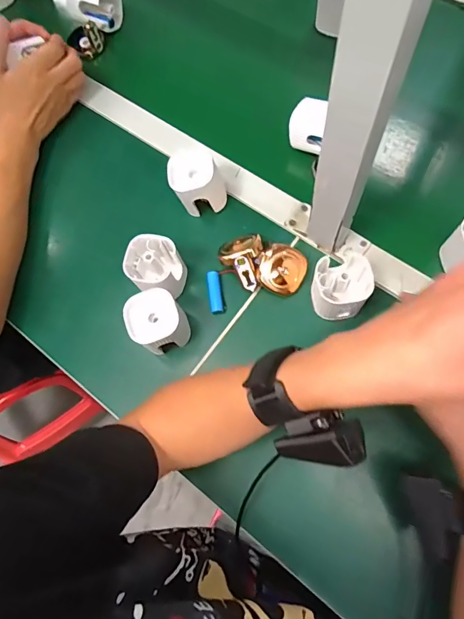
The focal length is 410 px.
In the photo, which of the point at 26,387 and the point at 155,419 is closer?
the point at 155,419

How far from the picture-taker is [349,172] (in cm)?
33.7

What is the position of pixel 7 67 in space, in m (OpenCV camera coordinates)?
(-0.281, -0.302, 0.502)

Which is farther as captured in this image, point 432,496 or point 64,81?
point 64,81

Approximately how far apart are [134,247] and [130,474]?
0.778ft

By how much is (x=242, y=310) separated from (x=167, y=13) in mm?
596

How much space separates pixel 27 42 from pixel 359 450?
24.13 inches

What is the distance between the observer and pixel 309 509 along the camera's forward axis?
0.42 metres

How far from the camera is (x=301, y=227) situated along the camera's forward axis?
1.628 feet

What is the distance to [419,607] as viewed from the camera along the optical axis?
353 millimetres

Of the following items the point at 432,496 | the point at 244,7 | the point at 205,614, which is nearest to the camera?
the point at 205,614

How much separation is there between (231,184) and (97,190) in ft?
0.62

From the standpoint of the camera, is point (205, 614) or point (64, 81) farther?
point (64, 81)

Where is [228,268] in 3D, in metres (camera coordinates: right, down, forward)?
(-0.005, -0.048, 0.481)

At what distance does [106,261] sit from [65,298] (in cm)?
7.2

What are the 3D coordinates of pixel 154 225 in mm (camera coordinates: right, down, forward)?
(-106, -116, 556)

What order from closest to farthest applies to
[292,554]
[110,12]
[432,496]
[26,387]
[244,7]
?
1. [432,496]
2. [292,554]
3. [110,12]
4. [244,7]
5. [26,387]

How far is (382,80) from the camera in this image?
9.67 inches

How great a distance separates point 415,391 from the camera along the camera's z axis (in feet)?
0.75

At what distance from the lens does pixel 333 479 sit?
424 mm

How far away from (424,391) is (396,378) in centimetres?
1.6

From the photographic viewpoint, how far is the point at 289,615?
34.4 centimetres

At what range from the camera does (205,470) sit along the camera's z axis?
418 millimetres
